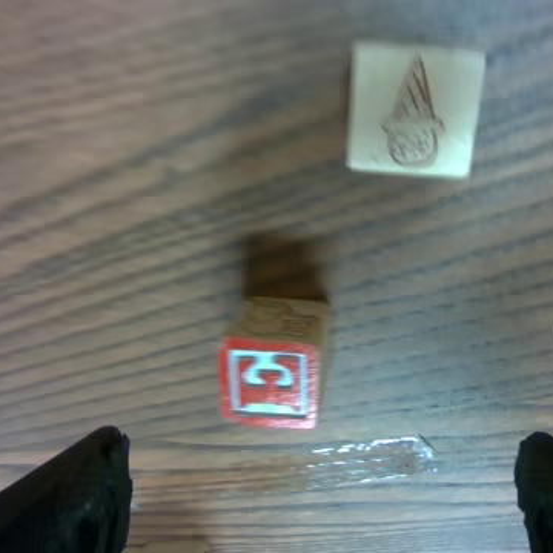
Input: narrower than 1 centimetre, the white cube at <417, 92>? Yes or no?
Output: No.
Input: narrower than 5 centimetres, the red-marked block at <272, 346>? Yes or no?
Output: Yes.
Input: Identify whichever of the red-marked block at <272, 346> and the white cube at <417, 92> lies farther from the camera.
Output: The red-marked block.
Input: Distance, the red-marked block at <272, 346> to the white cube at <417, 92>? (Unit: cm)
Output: 7.8 centimetres.
